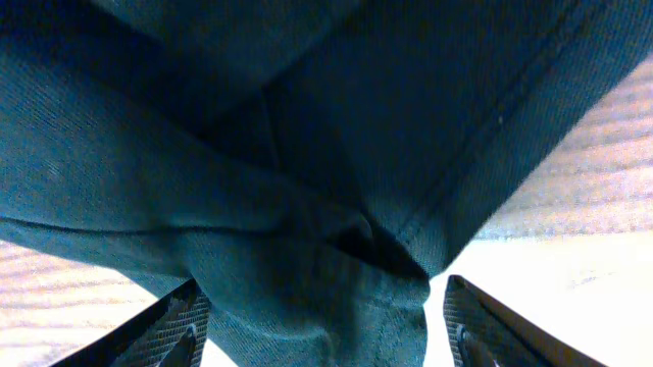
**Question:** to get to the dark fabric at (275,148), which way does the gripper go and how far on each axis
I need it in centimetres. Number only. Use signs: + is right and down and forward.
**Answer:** [-1.3, -4.2, 1.4]

